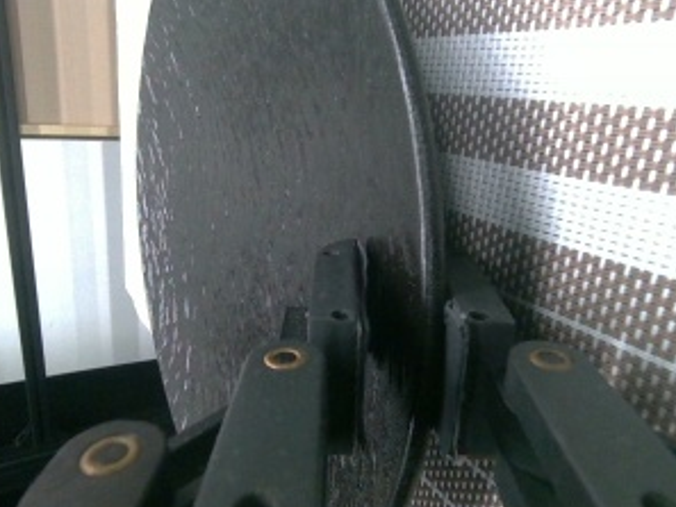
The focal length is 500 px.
the depth at the spot at pixel [171, 203] (mm)? Just the number. 219
The plate at pixel [278, 187] vs the spot at pixel [565, 273]: is the first one nearer the camera? (yes/no) No.
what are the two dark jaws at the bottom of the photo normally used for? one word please gripping
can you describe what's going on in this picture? a dark gripper has its jaws on either side of the rim of a black, textured plate-like object. to the right is a woven surface with brown and white stripes. on the left there's a pale background with a beige patch up top and some dark areas lower down.
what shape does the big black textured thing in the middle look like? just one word round
What's farther from the viewpoint: the spot at pixel [10, 339] or the mat at pixel [629, 176]? spot at pixel [10, 339]
